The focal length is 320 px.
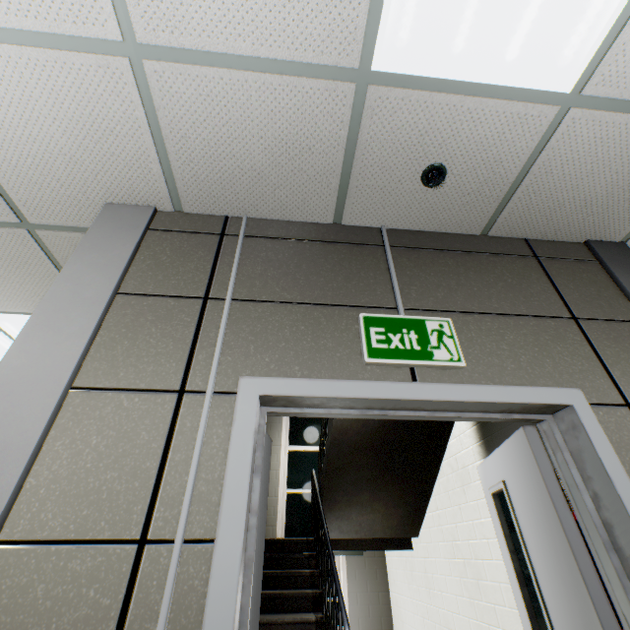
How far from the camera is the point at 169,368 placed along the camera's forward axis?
1.35m

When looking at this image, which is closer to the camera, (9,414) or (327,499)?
(9,414)

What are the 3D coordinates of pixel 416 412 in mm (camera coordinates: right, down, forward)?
(468, 450, 1446)

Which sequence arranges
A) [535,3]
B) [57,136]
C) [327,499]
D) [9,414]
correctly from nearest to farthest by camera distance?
[9,414] < [535,3] < [57,136] < [327,499]

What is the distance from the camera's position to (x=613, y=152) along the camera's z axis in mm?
1698

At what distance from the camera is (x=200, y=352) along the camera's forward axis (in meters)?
1.41

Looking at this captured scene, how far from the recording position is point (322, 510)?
3.90 m

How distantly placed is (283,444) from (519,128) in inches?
273

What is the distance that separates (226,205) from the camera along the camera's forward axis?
194 cm

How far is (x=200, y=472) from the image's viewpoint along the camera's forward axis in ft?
3.69

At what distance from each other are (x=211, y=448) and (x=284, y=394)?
0.34 metres

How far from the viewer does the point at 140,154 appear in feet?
5.54

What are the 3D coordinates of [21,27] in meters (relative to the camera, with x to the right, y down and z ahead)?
(-1.19, -1.17, 1.28)

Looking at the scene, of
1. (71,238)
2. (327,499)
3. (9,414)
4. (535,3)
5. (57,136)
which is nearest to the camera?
(9,414)

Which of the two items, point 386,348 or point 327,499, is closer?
point 386,348

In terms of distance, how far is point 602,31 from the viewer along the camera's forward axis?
51.3 inches

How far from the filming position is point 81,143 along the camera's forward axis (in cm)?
164

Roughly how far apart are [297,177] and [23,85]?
1.31m

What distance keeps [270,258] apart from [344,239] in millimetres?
491

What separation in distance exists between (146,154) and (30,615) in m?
1.89

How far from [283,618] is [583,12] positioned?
16.2 feet

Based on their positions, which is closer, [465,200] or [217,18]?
[217,18]

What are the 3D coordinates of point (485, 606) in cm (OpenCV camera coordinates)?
(169, 289, 312)
